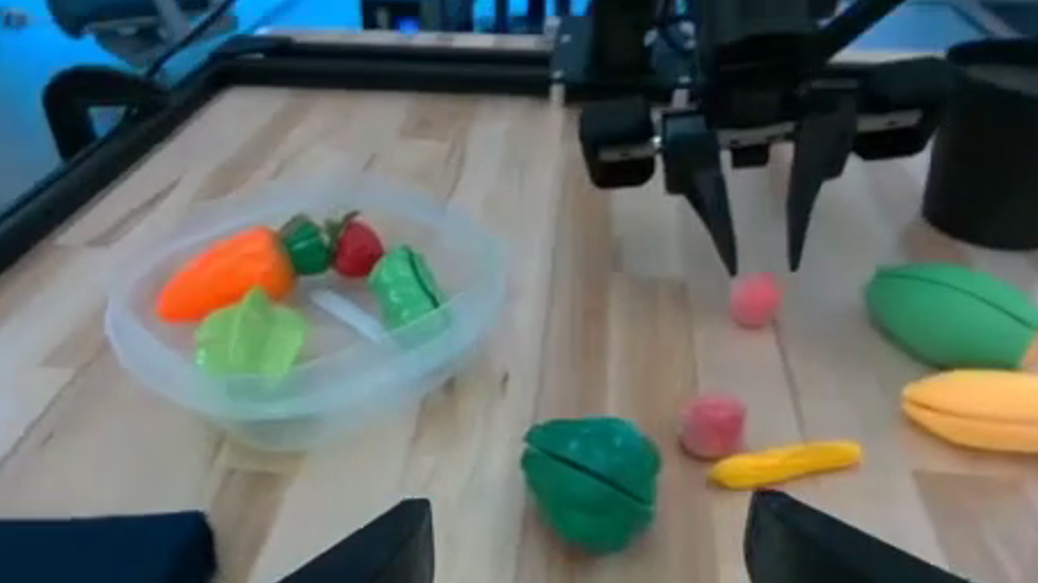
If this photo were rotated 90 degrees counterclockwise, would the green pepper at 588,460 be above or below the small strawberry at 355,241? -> above
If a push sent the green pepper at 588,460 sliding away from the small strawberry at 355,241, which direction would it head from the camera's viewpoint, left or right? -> right
